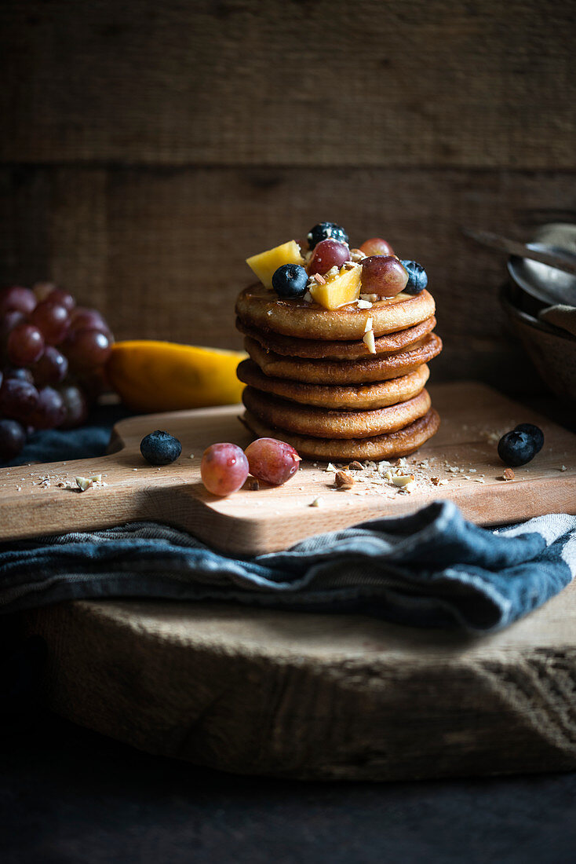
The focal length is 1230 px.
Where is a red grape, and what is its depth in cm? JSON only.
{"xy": [272, 460], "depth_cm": 50.5}
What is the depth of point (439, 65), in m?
0.670
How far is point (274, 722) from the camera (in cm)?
43.5
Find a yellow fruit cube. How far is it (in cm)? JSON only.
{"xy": [275, 261], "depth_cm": 54.4}
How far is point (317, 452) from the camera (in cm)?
53.0
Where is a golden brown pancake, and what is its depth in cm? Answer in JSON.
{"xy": [344, 367], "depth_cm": 51.9}
